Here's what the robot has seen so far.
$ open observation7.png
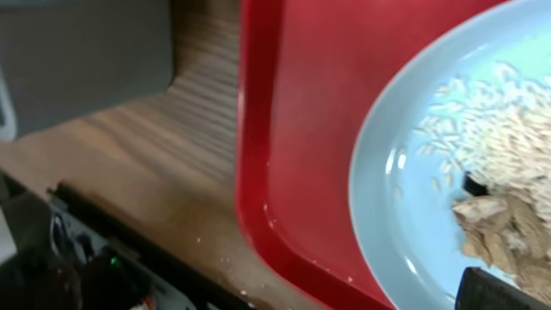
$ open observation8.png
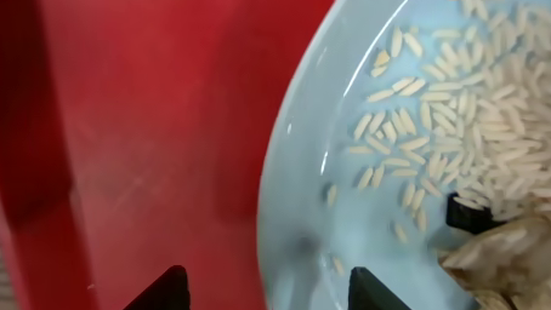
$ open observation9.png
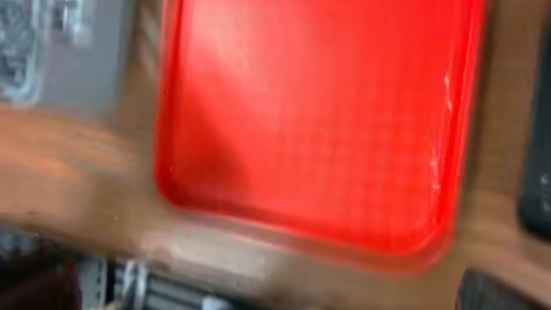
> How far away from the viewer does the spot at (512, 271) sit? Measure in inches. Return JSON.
{"value_in": 12.5}
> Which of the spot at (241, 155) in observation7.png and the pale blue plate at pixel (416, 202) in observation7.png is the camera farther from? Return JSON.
{"value": "spot at (241, 155) in observation7.png"}
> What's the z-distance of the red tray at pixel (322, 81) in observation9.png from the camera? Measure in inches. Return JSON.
{"value_in": 14.5}
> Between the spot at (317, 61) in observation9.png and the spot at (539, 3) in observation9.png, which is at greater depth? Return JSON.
{"value": "spot at (317, 61) in observation9.png"}
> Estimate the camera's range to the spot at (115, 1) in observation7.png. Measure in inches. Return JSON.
{"value_in": 8.1}
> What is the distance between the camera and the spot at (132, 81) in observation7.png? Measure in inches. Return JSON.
{"value_in": 9.4}
